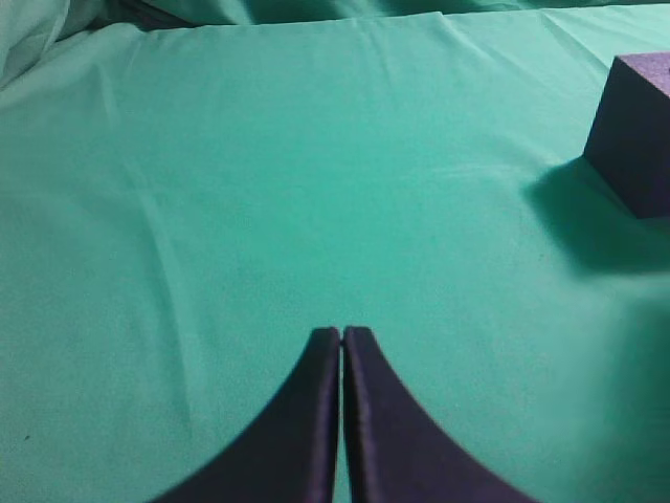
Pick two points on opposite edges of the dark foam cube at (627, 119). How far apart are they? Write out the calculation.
Actual size ≈ 9.8 cm
Endpoints: (627, 56), (627, 204)
Size in pixels = 204 - 56 = 148 px
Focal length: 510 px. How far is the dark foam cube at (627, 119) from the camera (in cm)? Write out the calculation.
Distance from the camera = focal length · actual size / size in pixels = 510 · 9.8 / 148 = 33.8 cm
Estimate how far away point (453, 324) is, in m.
0.279
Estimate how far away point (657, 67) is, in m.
0.334
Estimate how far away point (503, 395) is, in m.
0.245
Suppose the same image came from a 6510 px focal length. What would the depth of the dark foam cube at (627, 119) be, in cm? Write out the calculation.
Distance from the camera = focal length · actual size / size in pixels = 6510 · 9.8 / 148 = 431.1 cm
